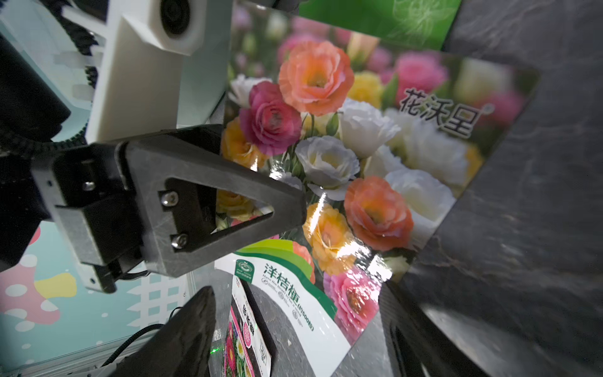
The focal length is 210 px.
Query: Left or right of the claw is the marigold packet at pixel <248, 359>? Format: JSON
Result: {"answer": "left"}
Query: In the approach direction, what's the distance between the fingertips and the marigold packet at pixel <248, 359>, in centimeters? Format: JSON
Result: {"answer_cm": 6.3}
